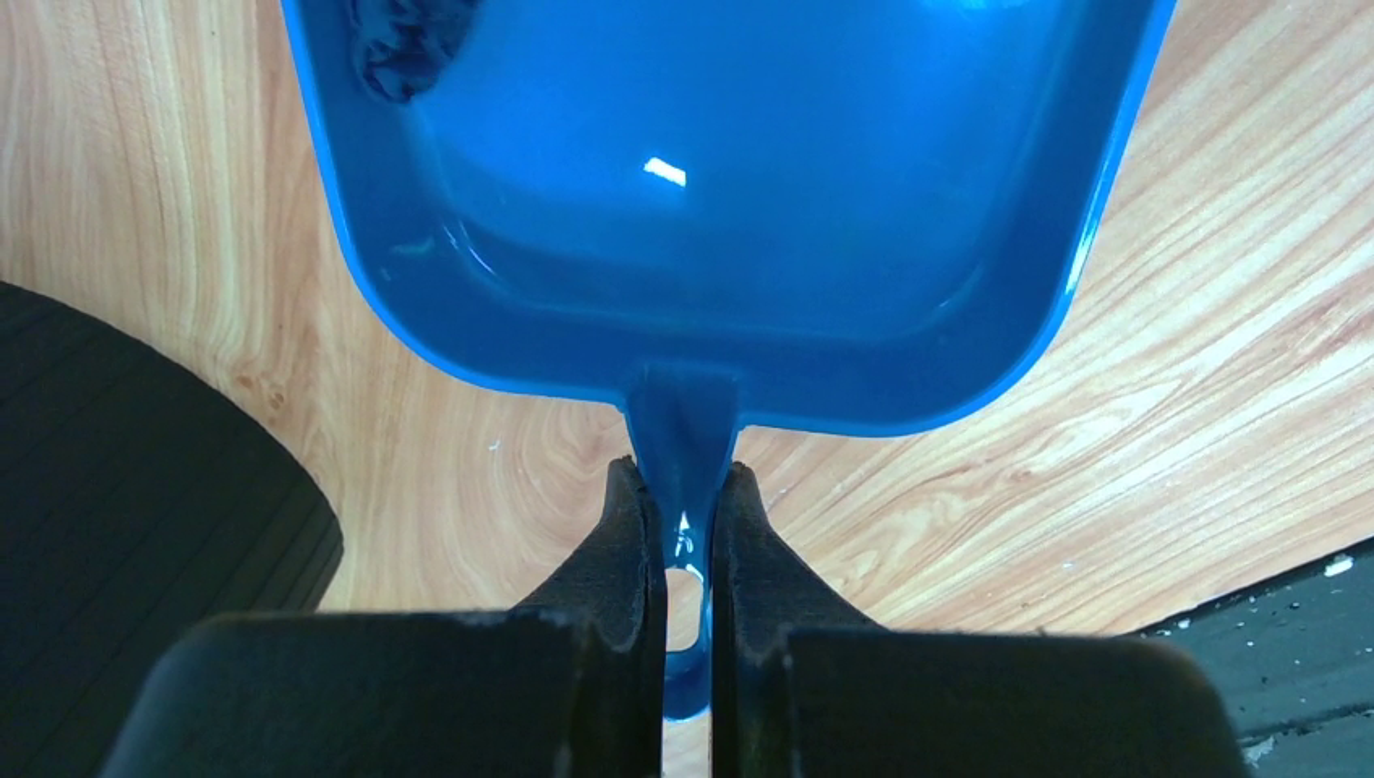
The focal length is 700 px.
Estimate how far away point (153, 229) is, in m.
0.185
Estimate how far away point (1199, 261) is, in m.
0.129
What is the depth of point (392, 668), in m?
0.032
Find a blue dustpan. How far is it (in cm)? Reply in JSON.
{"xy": [718, 214], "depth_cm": 12.7}
